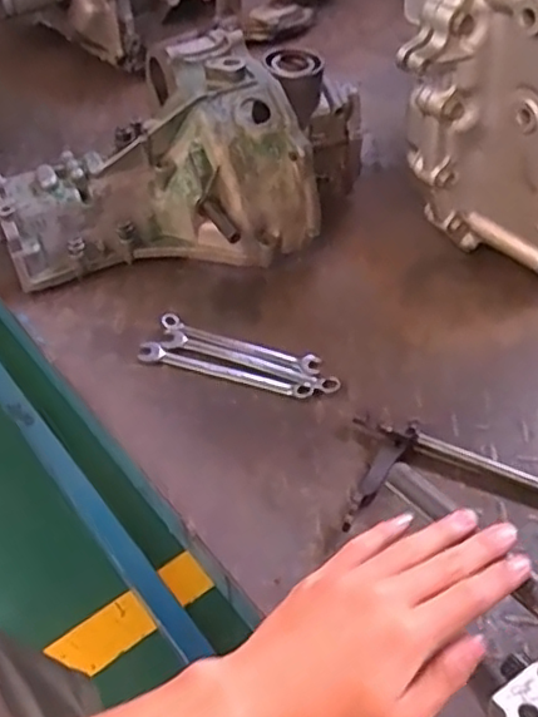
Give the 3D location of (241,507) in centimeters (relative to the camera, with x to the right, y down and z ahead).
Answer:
(-2.1, 11.3, 54.8)

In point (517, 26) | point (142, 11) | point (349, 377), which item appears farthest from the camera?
point (142, 11)

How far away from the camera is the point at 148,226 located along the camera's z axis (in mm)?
736

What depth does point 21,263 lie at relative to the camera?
0.685 m

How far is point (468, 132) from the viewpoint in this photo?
618 millimetres

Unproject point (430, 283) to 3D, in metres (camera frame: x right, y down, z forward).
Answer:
(0.158, -0.073, 0.731)

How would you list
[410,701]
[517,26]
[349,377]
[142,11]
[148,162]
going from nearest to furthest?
[410,701] < [517,26] < [349,377] < [148,162] < [142,11]

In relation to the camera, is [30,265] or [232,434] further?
[30,265]

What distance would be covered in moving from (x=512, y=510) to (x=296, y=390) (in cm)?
19.4

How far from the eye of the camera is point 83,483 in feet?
3.805

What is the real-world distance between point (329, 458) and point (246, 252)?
0.236m

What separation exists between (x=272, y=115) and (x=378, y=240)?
17.3cm

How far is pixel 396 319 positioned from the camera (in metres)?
0.696

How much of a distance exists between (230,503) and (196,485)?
0.032 meters

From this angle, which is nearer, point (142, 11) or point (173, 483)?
point (173, 483)

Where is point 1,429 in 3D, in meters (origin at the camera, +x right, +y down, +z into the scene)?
(-0.587, 0.155, 1.557)

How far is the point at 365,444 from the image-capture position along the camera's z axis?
59.0 centimetres

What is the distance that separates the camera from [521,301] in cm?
71.0

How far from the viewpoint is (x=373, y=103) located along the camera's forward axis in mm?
1022

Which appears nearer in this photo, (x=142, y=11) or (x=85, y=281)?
(x=85, y=281)

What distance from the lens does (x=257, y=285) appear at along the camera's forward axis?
0.724m

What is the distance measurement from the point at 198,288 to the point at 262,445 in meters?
0.204

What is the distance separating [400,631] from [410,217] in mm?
525
